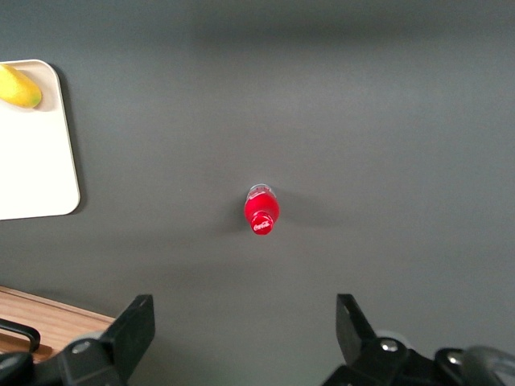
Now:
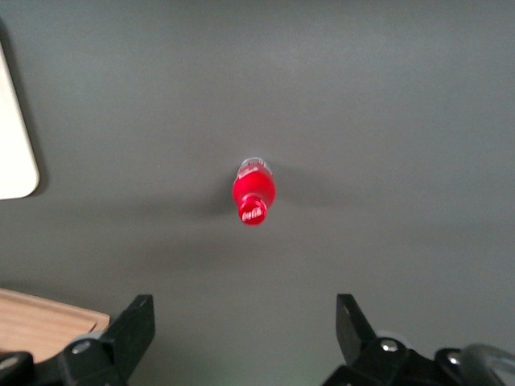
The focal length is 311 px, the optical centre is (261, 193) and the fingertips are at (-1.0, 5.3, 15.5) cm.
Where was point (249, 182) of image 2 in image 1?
[258, 202]
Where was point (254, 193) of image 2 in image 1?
[263, 210]
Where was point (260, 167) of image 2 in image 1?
[266, 191]
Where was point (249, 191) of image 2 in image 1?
[258, 209]
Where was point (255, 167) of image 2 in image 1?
[262, 191]
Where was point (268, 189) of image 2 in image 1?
[273, 208]
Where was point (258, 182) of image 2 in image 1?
[266, 201]
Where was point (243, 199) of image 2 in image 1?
[254, 215]
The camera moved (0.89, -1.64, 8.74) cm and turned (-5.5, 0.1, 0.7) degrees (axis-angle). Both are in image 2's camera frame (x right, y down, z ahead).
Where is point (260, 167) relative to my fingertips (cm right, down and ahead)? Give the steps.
Same point in image 1: (266, 191)
Lens distortion: small
Without the rotation = (266, 191) rotated by (5.5, -0.1, -0.7) degrees = (265, 161)
Parallax in y = 161 - 167 = -6 px, too small to triangulate
Depth by eye: about 39.6 cm
Right of the camera = (x - centre x) * depth / focal length = (260 - 261) * 39.6 / 311 = -0.1 cm
Down from the camera = (y - centre y) * depth / focal length = (167 - 193) * 39.6 / 311 = -3.3 cm
Offset = (right, down, depth) - fingertips = (-0.1, -3.3, 39.6) - (-1.0, 5.3, 15.5) = (0.9, -8.6, 24.1) cm
If I closed now, would that point be between the fingertips? no
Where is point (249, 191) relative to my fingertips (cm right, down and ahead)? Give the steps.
Same point in image 1: (258, 209)
Lens distortion: small
Without the rotation = (258, 209) rotated by (5.5, -0.1, -0.7) degrees = (257, 179)
Parallax in y = 179 - 191 = -12 px
Pixels from centre = 179 - 193 = -14 px
Depth = (focal length * move down - pixels from centre * move ahead) / parallax = (311 * (-1.64) - (-14) * 8.74) / (-12) = (-510.04 - (-122.36)) / (-12) = -387.68 / (-12) = 32.3 cm
Right of the camera = (x - centre x) * depth / focal length = (249 - 261) * 32.3 / 311 = -1.2 cm
Down from the camera = (y - centre y) * depth / focal length = (191 - 193) * 32.3 / 311 = -0.2 cm
Offset = (right, down, depth) - fingertips = (-1.2, -0.2, 32.3) - (-1.0, 5.3, 15.5) = (-0.2, -5.5, 16.8) cm
If I closed now, would that point be between the fingertips? no
